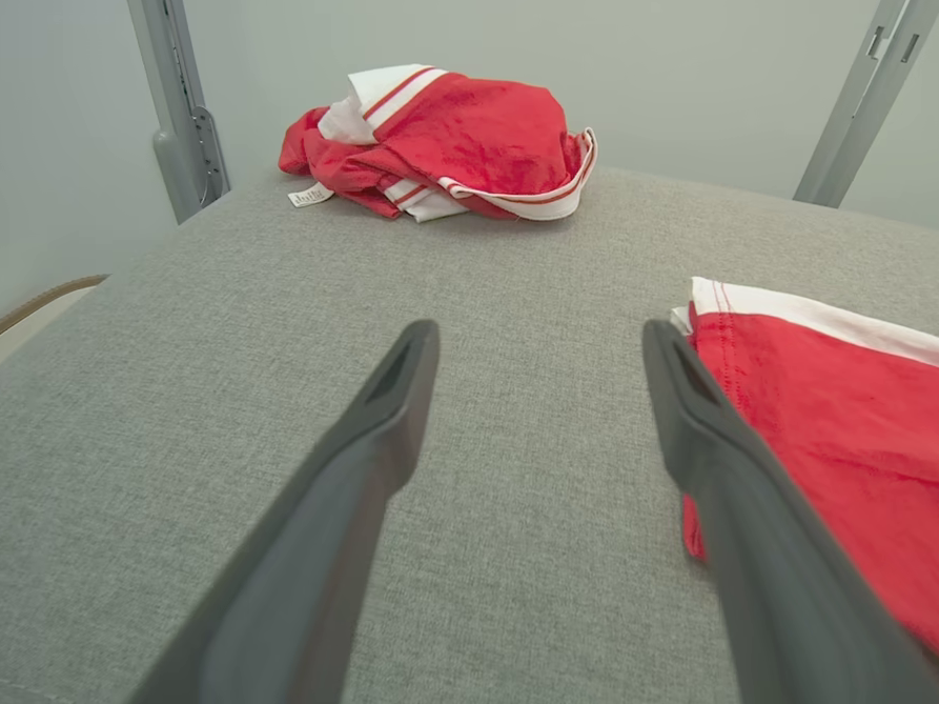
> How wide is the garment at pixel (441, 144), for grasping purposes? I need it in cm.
about 10.1 cm
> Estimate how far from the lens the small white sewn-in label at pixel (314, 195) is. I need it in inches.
about 15.2 in
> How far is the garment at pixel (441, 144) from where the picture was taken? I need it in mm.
about 349 mm
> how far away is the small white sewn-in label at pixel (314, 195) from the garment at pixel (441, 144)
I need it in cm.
about 11.0 cm
